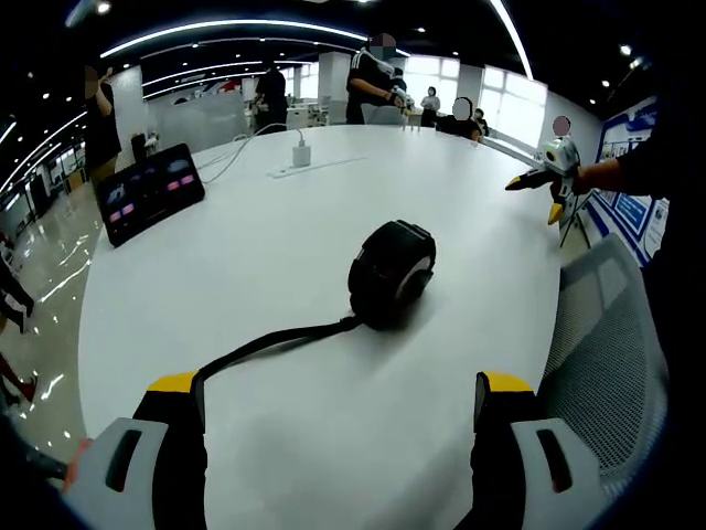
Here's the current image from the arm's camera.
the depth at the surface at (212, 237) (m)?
0.314 meters.
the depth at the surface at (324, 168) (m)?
0.558 meters.
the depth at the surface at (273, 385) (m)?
0.167 meters.
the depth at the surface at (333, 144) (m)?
0.797 meters.
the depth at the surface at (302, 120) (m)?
3.590 meters.
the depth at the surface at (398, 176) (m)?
0.551 meters.
